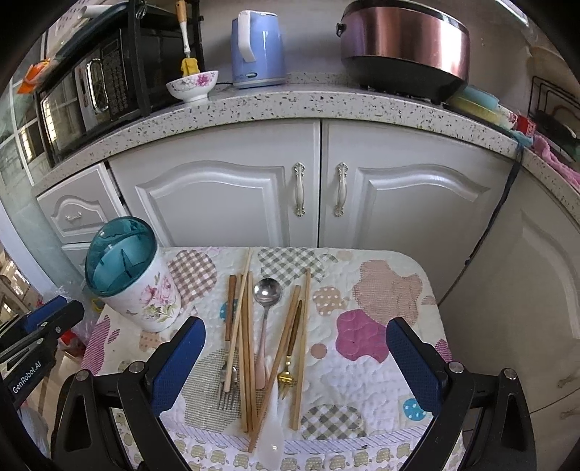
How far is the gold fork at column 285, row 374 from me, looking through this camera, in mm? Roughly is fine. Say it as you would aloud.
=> two hundred forty-four millimetres
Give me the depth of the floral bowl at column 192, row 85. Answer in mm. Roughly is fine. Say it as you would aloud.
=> three hundred twenty-nine millimetres
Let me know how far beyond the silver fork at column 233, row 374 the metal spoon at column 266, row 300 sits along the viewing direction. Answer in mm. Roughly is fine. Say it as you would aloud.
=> sixty-three millimetres
